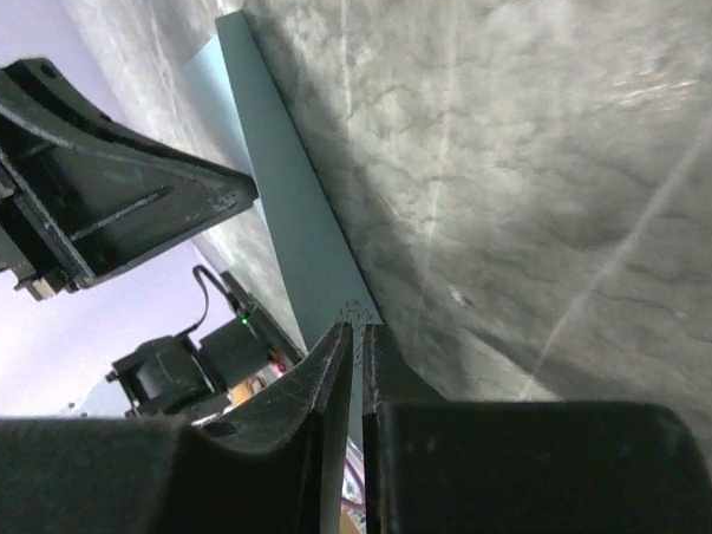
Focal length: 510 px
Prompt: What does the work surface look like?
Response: It is a grey, marble-patterned surface with pale streaks.

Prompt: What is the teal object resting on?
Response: A grey marbled surface

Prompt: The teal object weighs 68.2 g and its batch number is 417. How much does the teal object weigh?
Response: The teal object weighs 68.2 g.

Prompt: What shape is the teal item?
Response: It is long, narrow and straight-edged.

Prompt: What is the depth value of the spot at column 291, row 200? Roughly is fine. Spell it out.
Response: Seven inches

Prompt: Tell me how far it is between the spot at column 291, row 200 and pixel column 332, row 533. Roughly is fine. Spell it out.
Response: Four inches

